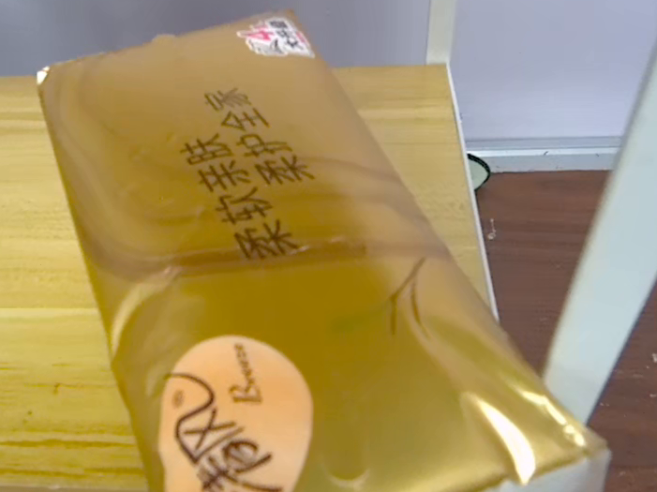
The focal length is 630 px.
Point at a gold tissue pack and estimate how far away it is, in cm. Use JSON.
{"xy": [350, 426], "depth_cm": 9.6}
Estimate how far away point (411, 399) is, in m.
0.099
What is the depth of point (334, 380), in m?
0.102
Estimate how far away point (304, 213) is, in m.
0.132
